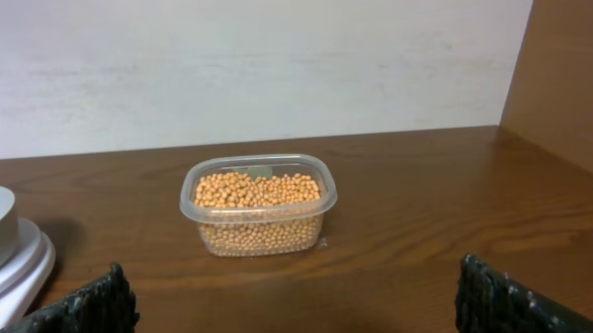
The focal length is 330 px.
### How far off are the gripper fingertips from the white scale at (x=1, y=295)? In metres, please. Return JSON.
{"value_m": 0.312}

